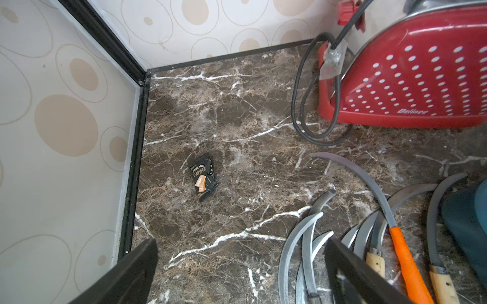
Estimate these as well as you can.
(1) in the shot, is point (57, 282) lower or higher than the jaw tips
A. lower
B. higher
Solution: A.
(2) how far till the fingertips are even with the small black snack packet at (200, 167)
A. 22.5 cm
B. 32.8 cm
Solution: A.
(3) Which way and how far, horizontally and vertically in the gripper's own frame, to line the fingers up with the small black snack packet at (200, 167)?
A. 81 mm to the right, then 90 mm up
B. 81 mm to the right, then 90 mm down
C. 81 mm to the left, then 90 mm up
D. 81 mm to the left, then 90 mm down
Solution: D.
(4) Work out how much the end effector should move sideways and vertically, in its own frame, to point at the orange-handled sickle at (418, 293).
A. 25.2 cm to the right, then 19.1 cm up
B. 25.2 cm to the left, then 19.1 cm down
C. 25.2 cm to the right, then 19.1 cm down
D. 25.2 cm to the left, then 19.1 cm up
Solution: C.
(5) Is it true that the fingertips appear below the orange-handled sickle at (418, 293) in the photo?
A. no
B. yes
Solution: A.
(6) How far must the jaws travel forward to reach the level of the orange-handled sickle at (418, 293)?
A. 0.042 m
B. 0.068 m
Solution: B.
